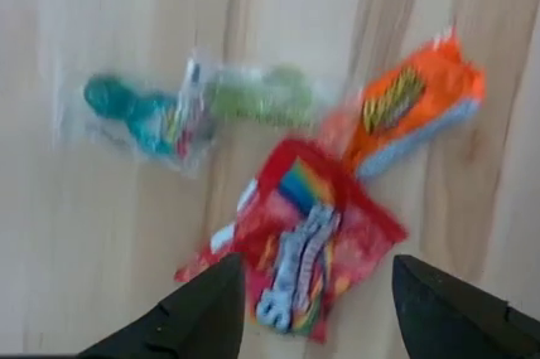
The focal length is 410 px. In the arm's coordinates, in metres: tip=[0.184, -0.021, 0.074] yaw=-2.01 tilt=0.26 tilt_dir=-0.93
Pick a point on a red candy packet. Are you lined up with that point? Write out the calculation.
Red candy packet: pixel (312, 234)
Spot straight below the gripper: (289, 228)
Gap right in the picture ≈ 0.009 m
Gap up in the picture ≈ -0.003 m
Picture right, in the arm's axes = (cos(yaw), sin(yaw)) = (cos(-2.01), sin(-2.01)) = (-0.425, -0.905)
Picture up, in the arm's axes = (-sin(yaw), cos(yaw)) = (0.905, -0.425)
Move = gap right × picture right + gap up × picture up = 0.009 × (-0.425, -0.905) + (-0.003) × (0.905, -0.425) = (-0.007, -0.007) m
Target = tip + move = (0.184, -0.021) + (-0.007, -0.007) = (0.177, -0.028) m
Length of the move = √((-0.007)² + (-0.007)²) = 0.010 m
Lined up (within 0.02 m)? 0.010 < 0.02, so yes
